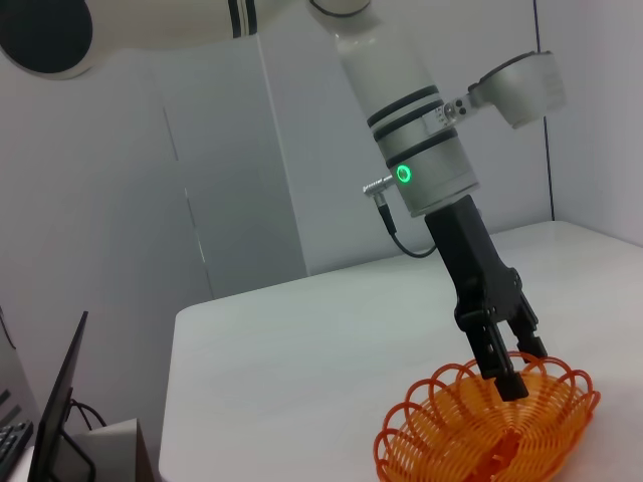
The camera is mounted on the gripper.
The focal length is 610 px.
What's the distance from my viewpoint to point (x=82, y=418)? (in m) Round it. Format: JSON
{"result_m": 1.28}
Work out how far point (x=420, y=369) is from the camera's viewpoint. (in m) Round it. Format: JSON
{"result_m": 0.58}
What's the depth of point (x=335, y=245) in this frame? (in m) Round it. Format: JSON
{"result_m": 0.92}
